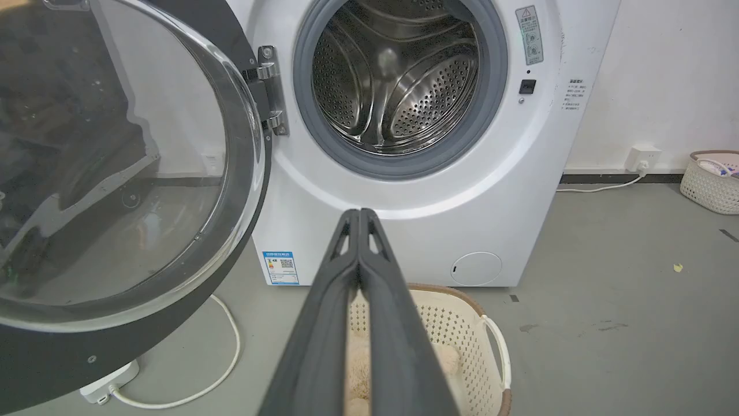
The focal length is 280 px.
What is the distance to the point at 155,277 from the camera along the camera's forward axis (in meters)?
0.30

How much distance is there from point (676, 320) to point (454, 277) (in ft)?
1.69

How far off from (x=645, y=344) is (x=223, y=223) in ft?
2.77

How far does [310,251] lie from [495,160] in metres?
0.42

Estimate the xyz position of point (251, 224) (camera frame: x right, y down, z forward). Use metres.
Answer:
(-0.143, 0.029, 0.349)

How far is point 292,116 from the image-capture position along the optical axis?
0.48 metres

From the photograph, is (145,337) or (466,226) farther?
(466,226)

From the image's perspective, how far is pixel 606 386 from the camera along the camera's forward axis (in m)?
0.50

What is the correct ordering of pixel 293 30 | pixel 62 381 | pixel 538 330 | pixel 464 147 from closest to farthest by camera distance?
1. pixel 62 381
2. pixel 293 30
3. pixel 464 147
4. pixel 538 330

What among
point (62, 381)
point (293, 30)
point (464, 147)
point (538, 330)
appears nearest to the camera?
point (62, 381)

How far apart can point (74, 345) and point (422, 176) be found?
51.9 centimetres

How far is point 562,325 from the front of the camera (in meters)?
0.61

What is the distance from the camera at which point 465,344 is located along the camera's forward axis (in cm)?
50.8

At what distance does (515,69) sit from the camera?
1.409ft

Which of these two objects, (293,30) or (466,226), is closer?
(293,30)

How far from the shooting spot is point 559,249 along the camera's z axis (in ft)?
2.65

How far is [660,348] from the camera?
550mm

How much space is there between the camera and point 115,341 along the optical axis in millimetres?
295

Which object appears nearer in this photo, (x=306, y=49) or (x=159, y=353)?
(x=306, y=49)

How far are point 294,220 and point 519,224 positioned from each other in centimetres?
45.5

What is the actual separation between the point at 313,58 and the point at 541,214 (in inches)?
19.91

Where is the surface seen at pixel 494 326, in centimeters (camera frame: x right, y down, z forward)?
(19.7, 19.3, 43.0)

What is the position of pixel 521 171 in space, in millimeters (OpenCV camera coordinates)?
(276, -52, 500)
